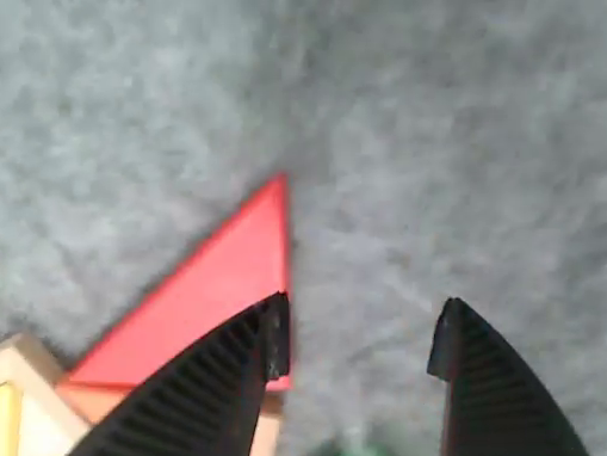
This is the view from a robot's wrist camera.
(1) At what distance from the camera does the surface at (134, 105) appear? Roughly is fine.
Solution: Looks like 5 inches.
(2) Work out how far the red triangle at (217, 289) is from the camera's viewpoint. Roughly is fine.
Solution: Around 6 inches.
(3) How far is the surface at (198, 43) from me, looking through this camera? Roughly is fine.
Solution: Roughly 5 inches from the viewpoint.
(4) Along the viewing direction, how far away is the surface at (363, 394)? Roughly is fine.
Solution: Estimated at 7 inches.
(5) What is the true 3D distance from the red triangle at (217, 289) to the surface at (363, 394)? Roughly is fine.
Solution: I'd say 2 inches.
(6) Estimate depth: the surface at (135, 5). Roughly is fine.
Solution: Maybe 5 inches.
